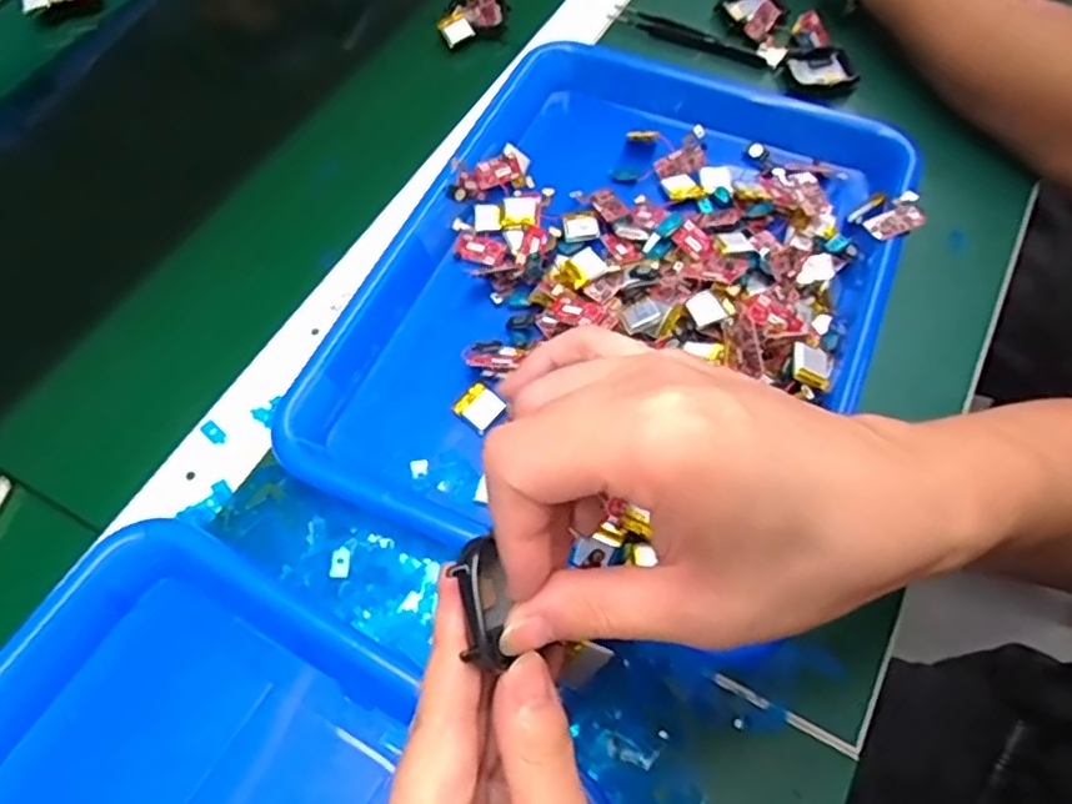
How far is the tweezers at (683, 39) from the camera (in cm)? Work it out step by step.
Edges: (617, 13), (767, 63)
Real span across the line of sight ~ 11.4 cm
Apparent span = sqrt((767 - 617)**2 + (63 - 13)**2) = 158 px
Focal length ~ 740 px
Distance = focal length * real span / apparent span = 740 * 11.4 / 158 = 53.4 cm
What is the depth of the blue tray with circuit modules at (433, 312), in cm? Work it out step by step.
Edges: (376, 261), (863, 391)
Real span across the line of sight ~ 26.9 cm
Apparent span = sqrt((863 - 376)**2 + (391 - 261)**2) = 504 px
Distance = focal length * real span / apparent span = 740 * 26.9 / 504 = 39.5 cm
